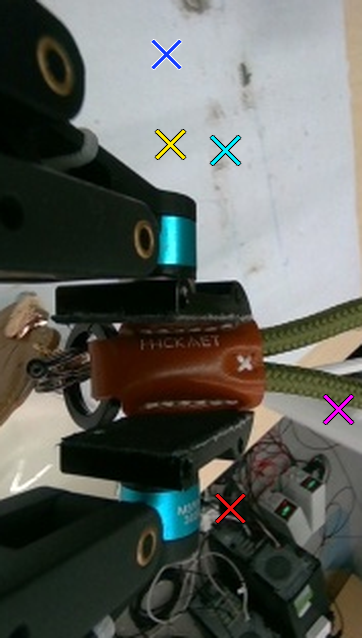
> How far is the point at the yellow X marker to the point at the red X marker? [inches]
57.1
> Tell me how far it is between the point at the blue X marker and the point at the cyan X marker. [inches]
3.3
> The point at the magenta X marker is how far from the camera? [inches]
8.0
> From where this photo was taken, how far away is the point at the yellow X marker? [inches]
12.8
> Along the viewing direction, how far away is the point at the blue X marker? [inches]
12.1
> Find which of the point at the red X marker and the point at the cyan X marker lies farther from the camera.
point at the red X marker
